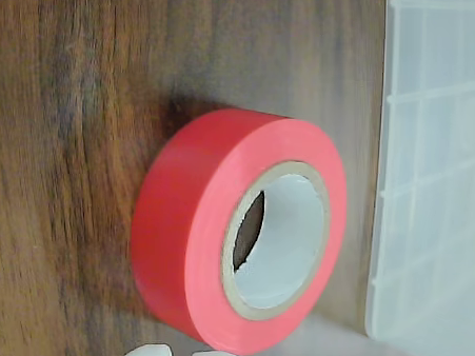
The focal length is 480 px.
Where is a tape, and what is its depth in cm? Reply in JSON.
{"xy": [234, 155], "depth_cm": 11.8}
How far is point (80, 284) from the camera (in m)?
0.127
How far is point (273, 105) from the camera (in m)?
0.157
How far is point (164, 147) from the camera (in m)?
0.130
